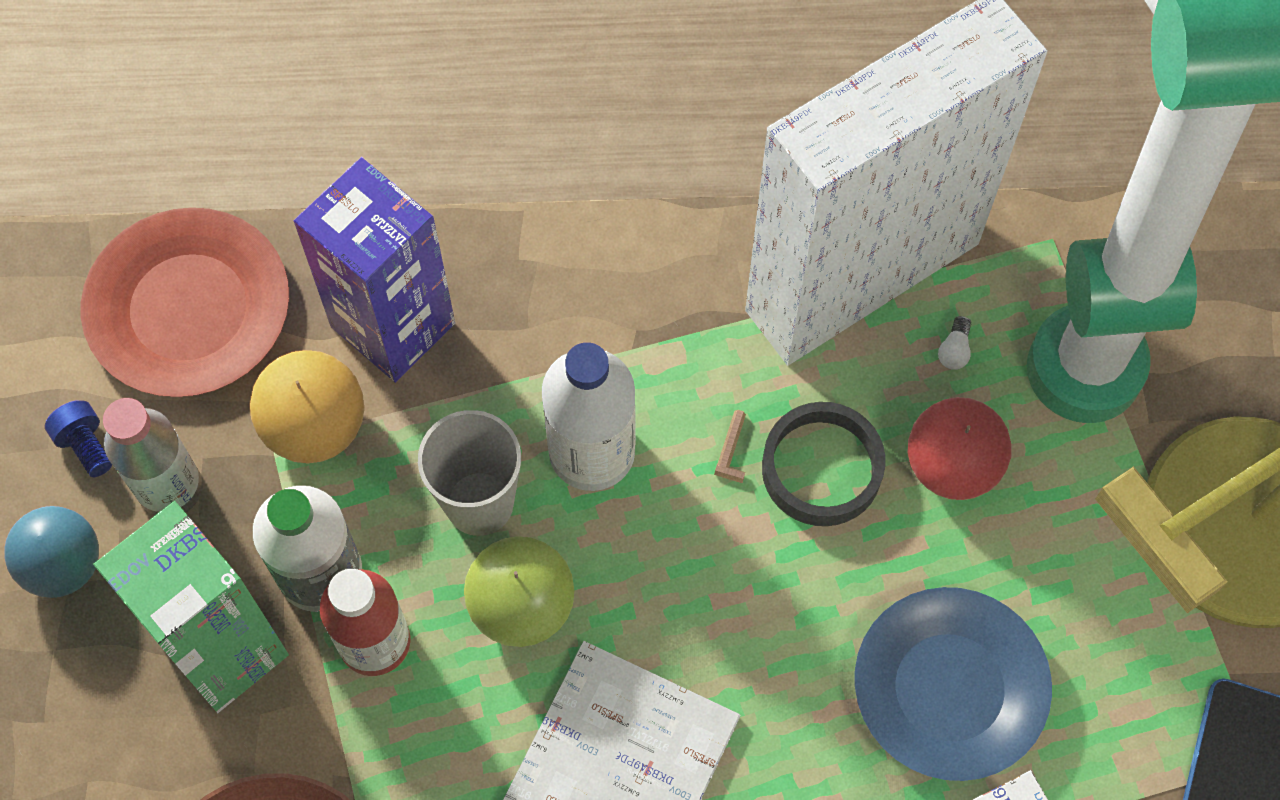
Estimate the distance between the camera and the box at column 377, row 268. Reply in plain English.
Roughly 1.39 m.
what is distance between the bottle at column 365, row 622 and the ball at column 51, row 551
Reply in plain English.
Straight line: 0.25 m.
the depth at the point at column 582, row 609? Reply in plain English.
Maybe 1.49 m.
